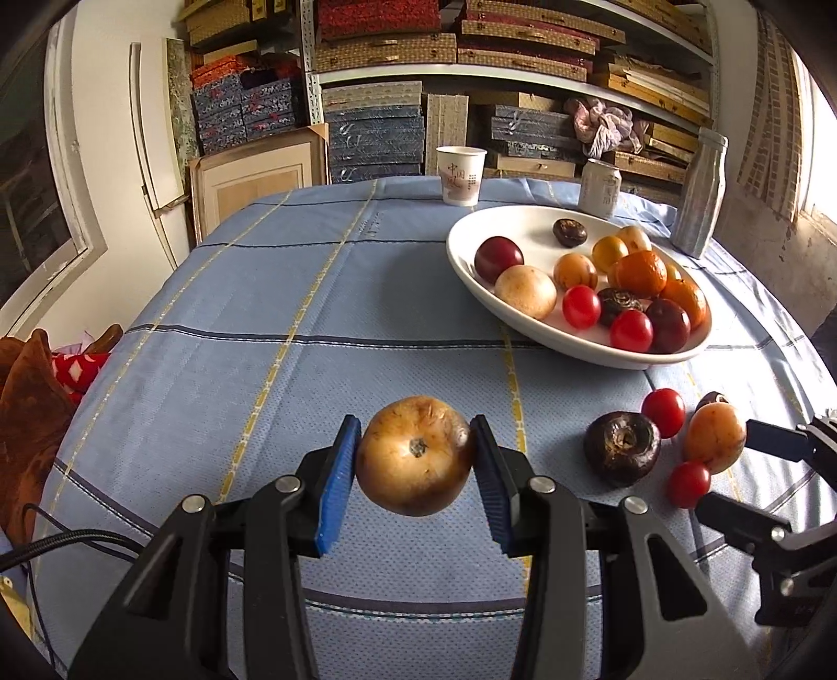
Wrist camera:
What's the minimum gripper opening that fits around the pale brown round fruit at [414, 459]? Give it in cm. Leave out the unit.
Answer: 3.9
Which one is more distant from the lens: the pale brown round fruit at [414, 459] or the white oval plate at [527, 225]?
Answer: white oval plate
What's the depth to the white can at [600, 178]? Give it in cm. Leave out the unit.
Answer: 37.8
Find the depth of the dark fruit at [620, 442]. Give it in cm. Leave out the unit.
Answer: 13.6
